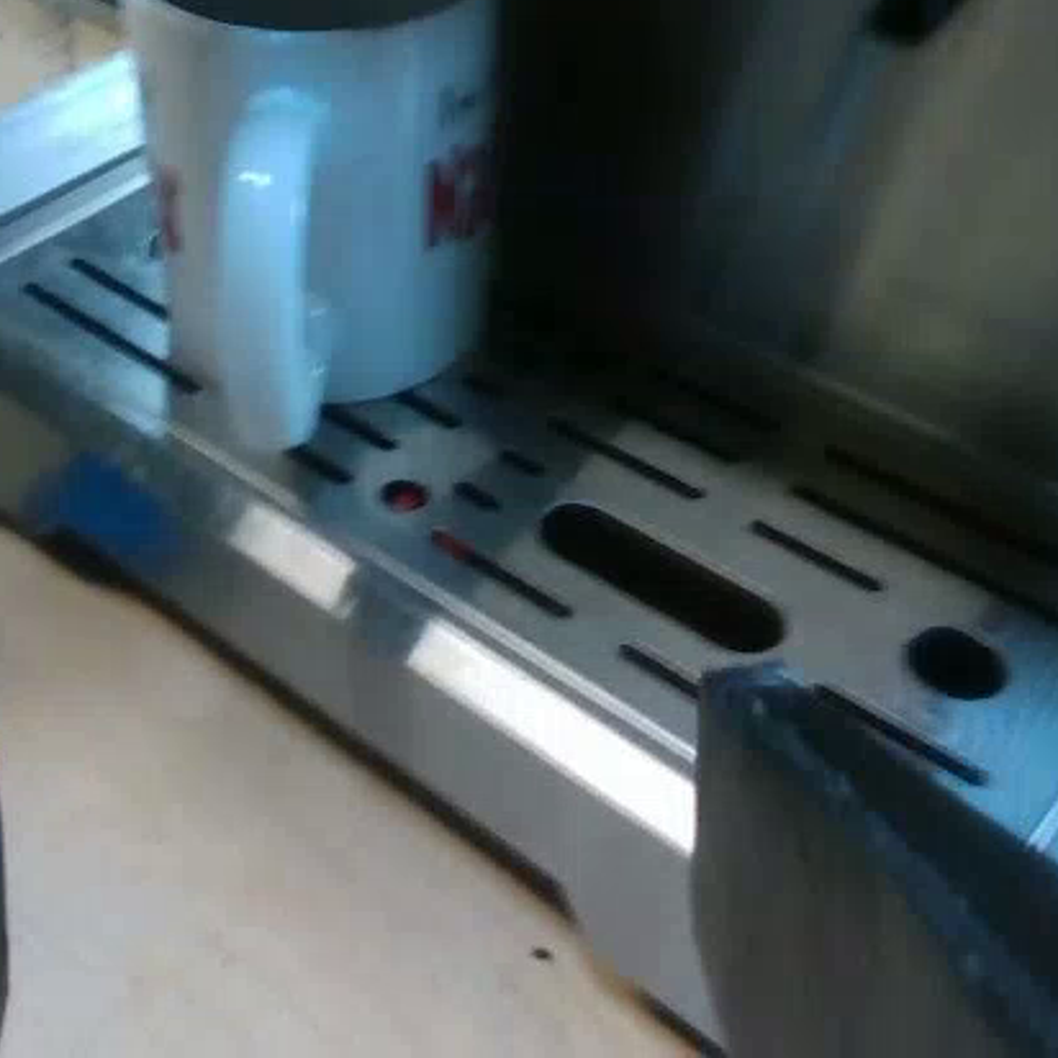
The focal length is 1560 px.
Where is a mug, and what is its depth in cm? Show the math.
Position in the image: (350, 288)
Opposite edges: (156, 184), (486, 137)
Apparent size = √((486 − 156)² + (184 − 137)²) = 333 px
True size ≈ 7.3 cm
Distance from the camera = focal length × true size / apparent size = 1560 × 7.3 / 333 = 34.2 cm
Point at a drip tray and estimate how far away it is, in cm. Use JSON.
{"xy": [504, 563], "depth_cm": 32.6}
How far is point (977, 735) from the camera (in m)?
0.288
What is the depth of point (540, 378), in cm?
37.2
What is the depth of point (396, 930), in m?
0.326
